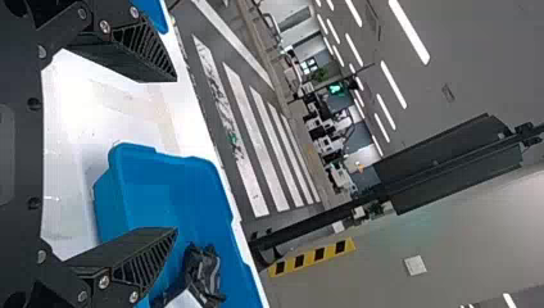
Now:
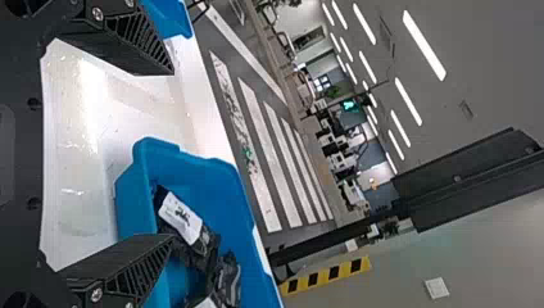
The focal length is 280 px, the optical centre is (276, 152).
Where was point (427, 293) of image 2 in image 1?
[407, 270]
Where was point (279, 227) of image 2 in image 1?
[266, 212]
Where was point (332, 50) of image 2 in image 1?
[319, 32]
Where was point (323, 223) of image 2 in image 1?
[311, 207]
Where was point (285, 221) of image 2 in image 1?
[272, 205]
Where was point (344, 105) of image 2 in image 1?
[331, 89]
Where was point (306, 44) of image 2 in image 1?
[292, 25]
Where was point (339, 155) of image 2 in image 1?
[326, 139]
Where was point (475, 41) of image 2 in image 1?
[458, 25]
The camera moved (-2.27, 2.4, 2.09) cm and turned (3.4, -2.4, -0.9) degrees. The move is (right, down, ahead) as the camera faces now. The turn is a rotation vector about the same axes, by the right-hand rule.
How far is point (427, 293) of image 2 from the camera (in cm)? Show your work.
Same point in image 1: (407, 270)
Lens distortion: small
Corrected for the turn = (407, 270) rotated by (-3.4, 2.4, 0.9) degrees = (423, 295)
Disparity in x = 423 - 427 = -4 px, too small to triangulate
Estimated depth ~ 203.1 cm
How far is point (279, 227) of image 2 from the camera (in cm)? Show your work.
Same point in image 1: (266, 212)
Lens distortion: small
Corrected for the turn = (266, 212) rotated by (-3.4, 2.4, 0.9) degrees = (277, 230)
Disparity in y = 230 - 227 = 3 px, too small to triangulate
Estimated depth ~ 302.8 cm
